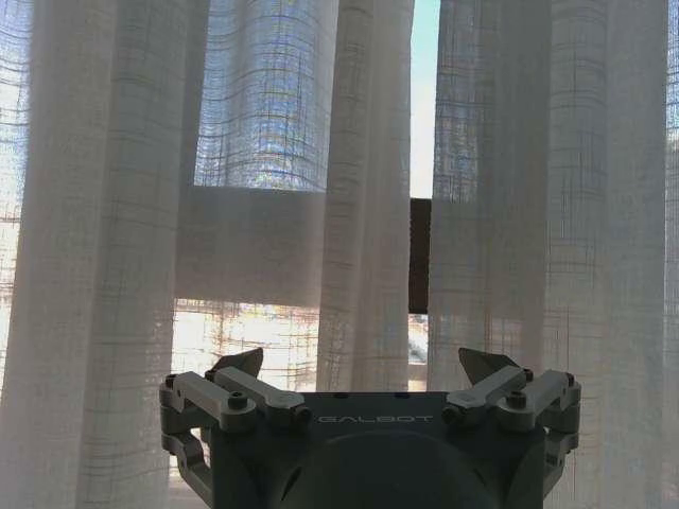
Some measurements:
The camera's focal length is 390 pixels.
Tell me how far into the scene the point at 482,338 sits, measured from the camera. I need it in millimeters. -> 441
